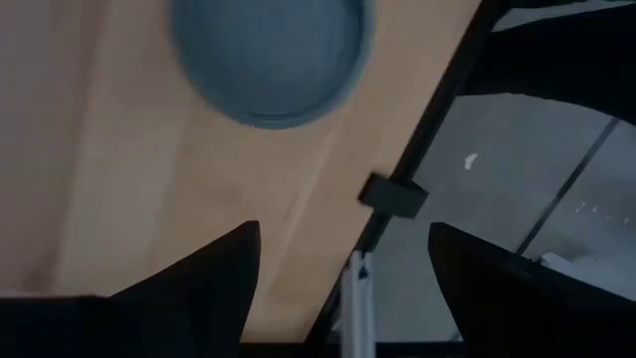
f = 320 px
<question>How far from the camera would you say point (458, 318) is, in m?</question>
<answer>around 0.089 metres</answer>
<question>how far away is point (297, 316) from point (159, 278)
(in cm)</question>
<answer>around 24.3 centimetres</answer>
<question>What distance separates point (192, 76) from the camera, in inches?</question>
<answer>around 3.7 inches</answer>
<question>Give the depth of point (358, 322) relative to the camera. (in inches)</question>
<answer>around 9.8 inches</answer>
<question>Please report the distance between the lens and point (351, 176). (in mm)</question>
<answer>around 236 millimetres</answer>
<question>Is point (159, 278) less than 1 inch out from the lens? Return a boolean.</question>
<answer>false</answer>
